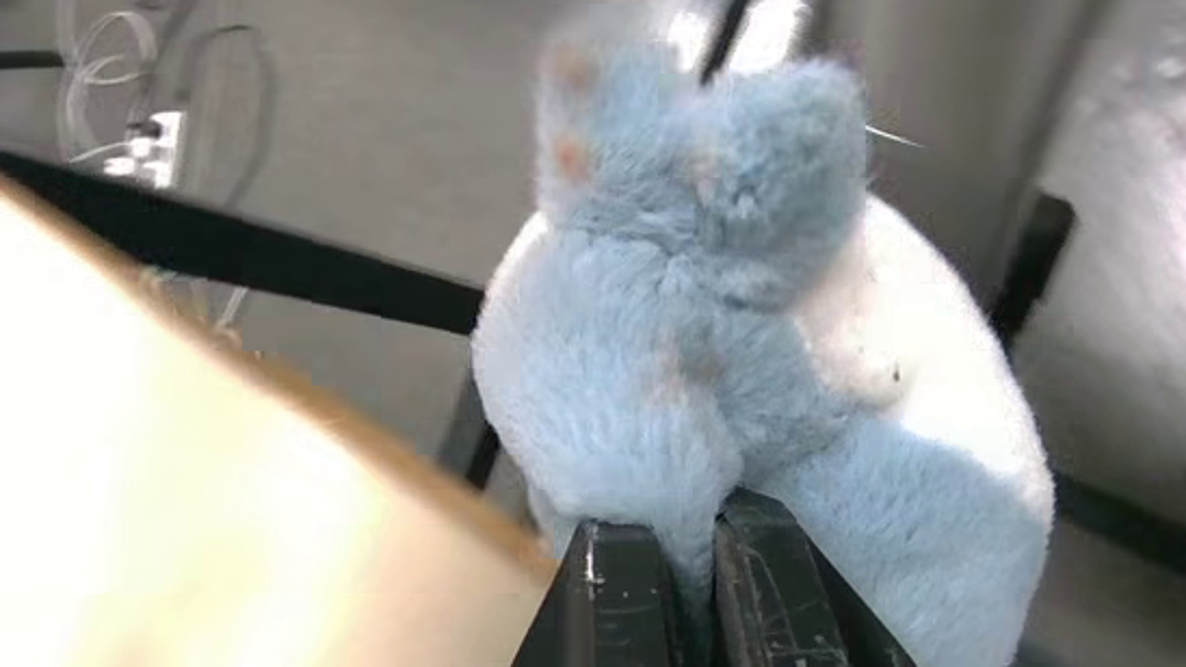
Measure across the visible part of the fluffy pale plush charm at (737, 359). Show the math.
Real size ≈ 7.2 cm
Endpoints: (487, 295), (1038, 436)
Apparent size = sqrt((1038 - 487)^2 + (436 - 295)^2) = 569 px
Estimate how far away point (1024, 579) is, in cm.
10.6
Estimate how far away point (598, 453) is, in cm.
9.1
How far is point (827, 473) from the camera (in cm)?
10.0
